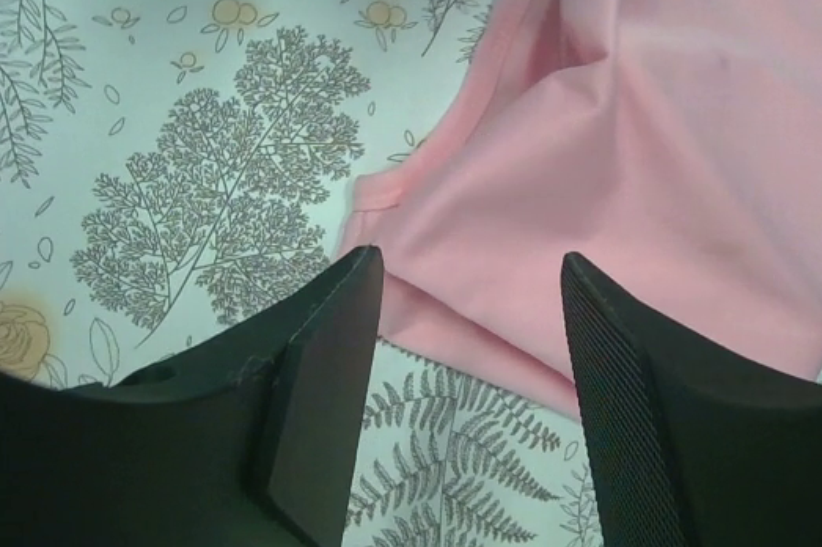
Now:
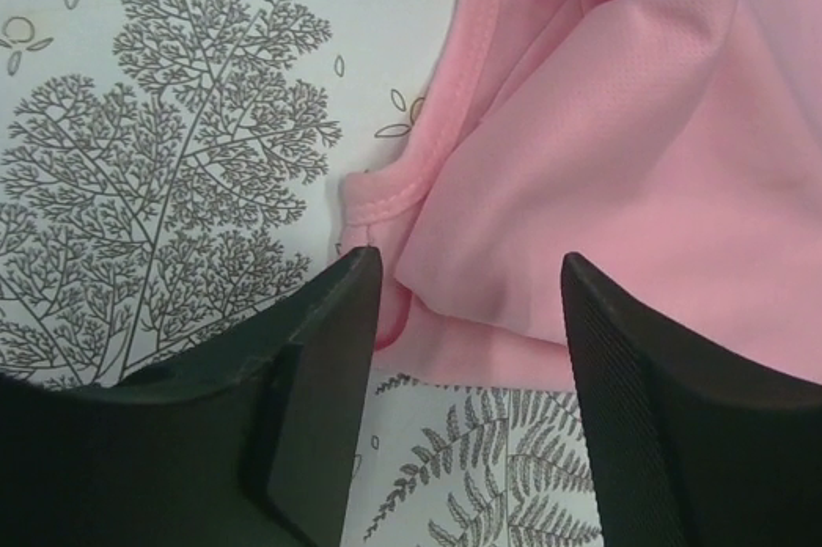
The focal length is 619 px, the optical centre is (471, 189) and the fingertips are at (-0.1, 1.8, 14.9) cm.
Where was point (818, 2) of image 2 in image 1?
[773, 107]
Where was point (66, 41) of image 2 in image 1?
[210, 69]
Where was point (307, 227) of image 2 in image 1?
[327, 208]
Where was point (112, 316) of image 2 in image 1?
[194, 234]
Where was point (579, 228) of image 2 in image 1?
[525, 248]
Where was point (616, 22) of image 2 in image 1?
[543, 90]
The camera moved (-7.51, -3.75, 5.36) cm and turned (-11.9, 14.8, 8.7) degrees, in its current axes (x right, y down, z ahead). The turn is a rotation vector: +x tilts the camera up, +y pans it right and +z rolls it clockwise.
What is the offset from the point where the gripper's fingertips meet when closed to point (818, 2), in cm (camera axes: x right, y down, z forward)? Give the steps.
In image 1: (773, 107)
Lens distortion: small
With the camera's turn undone = (773, 107) rotated by (11.9, -14.8, -8.7) degrees = (580, -49)
Parallax in x = 580 - 818 = -238 px
Pixels from centre = 580 - 471 = 109 px
Depth = (focal length × move right - pixels from centre × move ahead) / parallax = (619 × (-7.51) - 109 × 5.36) / (-238) = (-4648.69 - 584.24) / (-238) = -5232.93 / (-238) = 22.0 cm
Right of the camera ≈ 12.5 cm
Down from the camera ≈ -6.7 cm
From the fingertips = (right, down, depth) - fingertips = (12.5, -6.7, 22.0) - (-0.1, 1.8, 14.9) = (12.6, -8.5, 7.1) cm
Between the fingers? no
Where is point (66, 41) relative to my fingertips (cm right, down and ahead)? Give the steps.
In image 1: (210, 69)
Lens distortion: small
With the camera's turn undone = (210, 69) rotated by (11.9, -14.8, -8.7) degrees = (-65, -40)
Parallax in x = -65 - 66 = -131 px
Pixels from centre = -65 - 471 = -536 px
Depth = (focal length × move right - pixels from centre × move ahead) / parallax = (619 × (-7.51) - (-536) × 5.36) / (-131) = (-4648.69 - (-2872.96)) / (-131) = -1775.73 / (-131) = 13.6 cm
Right of the camera = (x - centre x) × depth / focal length = (66 - 471) × 13.6 / 619 = -8.9 cm
Down from the camera = (y - centre y) × depth / focal length = (41 - 189) × 13.6 / 619 = -3.3 cm
From the fingertips = (right, down, depth) - fingertips = (-8.9, -3.3, 13.6) - (-0.1, 1.8, 14.9) = (-8.8, -5.1, -1.3) cm
Between the fingers? no
